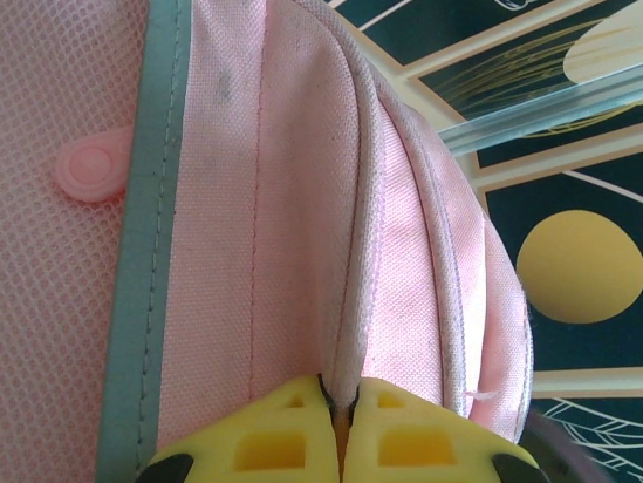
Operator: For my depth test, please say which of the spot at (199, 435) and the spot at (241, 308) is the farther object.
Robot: The spot at (241, 308) is the farther one.
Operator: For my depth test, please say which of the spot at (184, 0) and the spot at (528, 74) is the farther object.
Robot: The spot at (528, 74) is the farther one.
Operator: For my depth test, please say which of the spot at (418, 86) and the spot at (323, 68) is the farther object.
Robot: The spot at (418, 86) is the farther one.
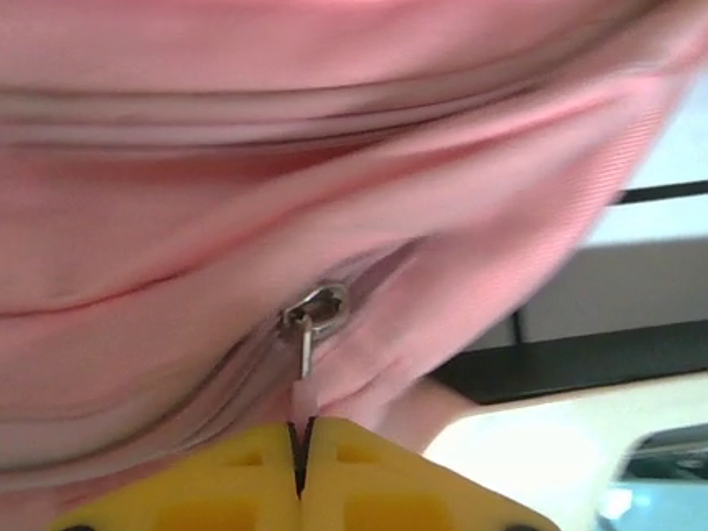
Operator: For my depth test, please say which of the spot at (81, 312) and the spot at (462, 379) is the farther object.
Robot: The spot at (462, 379) is the farther one.
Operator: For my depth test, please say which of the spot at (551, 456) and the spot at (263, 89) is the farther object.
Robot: The spot at (551, 456) is the farther one.
